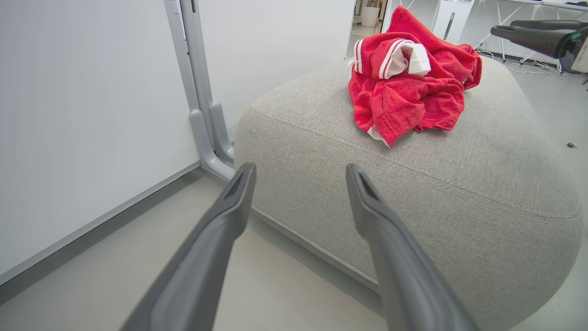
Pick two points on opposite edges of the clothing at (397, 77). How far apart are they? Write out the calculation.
Real span ≈ 17.8 cm
Edges: (355, 53), (460, 114)
Apparent span = √((460 - 355)² + (114 - 53)²) = 121 px
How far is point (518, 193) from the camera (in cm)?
25.2
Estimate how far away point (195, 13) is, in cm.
51.9
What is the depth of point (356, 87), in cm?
37.3
